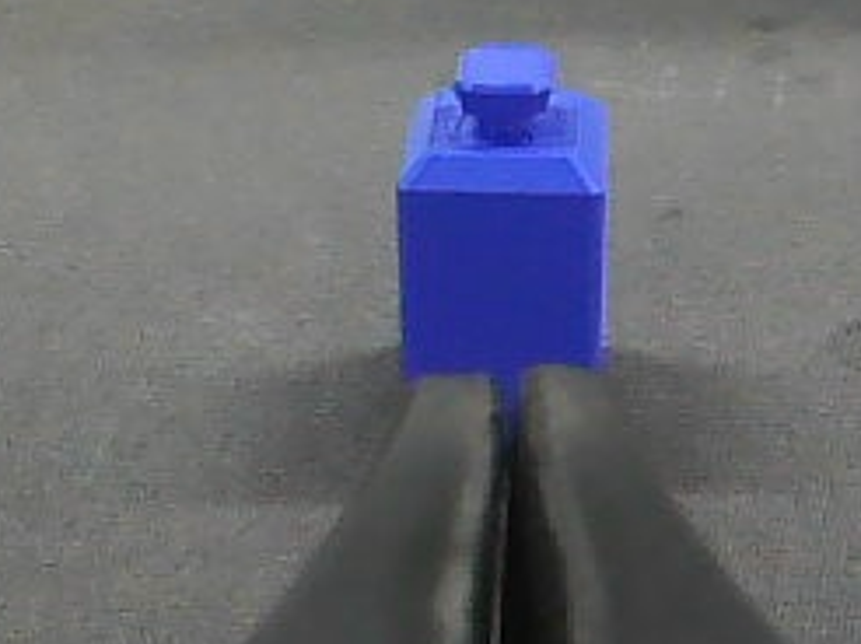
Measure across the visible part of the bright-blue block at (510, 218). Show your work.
True size ≈ 4.6 cm
Opposite edges: (400, 218), (607, 218)
Size in pixels = 607 - 400 = 207 px
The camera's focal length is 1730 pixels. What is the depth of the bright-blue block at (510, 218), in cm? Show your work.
Depth = focal length * true size / size in pixels = 1730 * 4.6 / 207 = 38.4 cm
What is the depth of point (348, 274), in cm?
48.8
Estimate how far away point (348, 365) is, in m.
0.447
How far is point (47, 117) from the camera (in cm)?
58.0
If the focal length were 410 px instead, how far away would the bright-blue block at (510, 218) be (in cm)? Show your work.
Depth = focal length * true size / size in pixels = 410 * 4.6 / 207 = 9.1 cm
